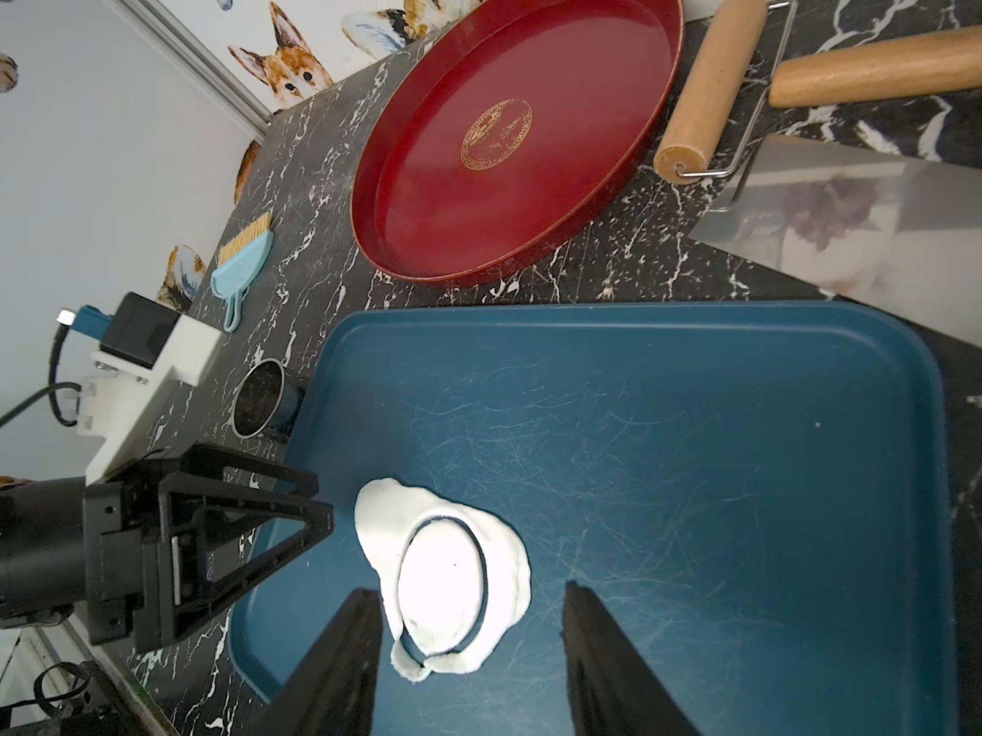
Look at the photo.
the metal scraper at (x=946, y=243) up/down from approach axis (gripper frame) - 0.055 meters up.
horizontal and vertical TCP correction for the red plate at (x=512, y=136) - 0.031 meters right, then 0.099 meters up.
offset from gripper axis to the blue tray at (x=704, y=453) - 0.108 meters right, then 0.031 meters down.
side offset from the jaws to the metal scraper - 0.205 meters right.
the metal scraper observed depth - 0.179 meters.
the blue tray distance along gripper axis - 0.096 meters.
